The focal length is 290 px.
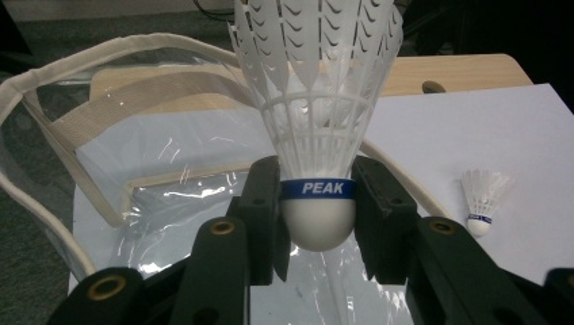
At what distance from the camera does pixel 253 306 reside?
0.298 metres

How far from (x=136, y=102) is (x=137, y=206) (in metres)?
0.129

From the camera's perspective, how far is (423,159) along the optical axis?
0.424 metres

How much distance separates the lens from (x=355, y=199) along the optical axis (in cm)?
9.5

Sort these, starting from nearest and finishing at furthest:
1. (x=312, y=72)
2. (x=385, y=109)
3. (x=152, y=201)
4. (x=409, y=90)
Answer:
(x=312, y=72) < (x=152, y=201) < (x=385, y=109) < (x=409, y=90)

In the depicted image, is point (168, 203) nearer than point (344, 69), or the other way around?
point (344, 69)

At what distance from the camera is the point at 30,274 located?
873mm

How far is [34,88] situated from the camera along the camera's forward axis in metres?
0.187

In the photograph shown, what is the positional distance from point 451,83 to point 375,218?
1.882 feet

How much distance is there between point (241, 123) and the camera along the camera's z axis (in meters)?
0.389

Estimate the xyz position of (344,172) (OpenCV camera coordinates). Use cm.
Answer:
(1.8, 0.3, 9.4)

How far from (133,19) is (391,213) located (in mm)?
1580

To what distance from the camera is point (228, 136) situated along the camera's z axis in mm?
378

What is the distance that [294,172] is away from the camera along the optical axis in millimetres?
93

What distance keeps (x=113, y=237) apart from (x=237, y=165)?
0.497 ft

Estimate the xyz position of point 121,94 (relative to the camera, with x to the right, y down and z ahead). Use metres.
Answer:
(-0.130, -0.054, 0.228)

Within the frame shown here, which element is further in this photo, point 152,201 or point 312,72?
point 152,201

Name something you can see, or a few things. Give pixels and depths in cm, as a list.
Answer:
- shuttlecock [316, 127]: 8.9 cm
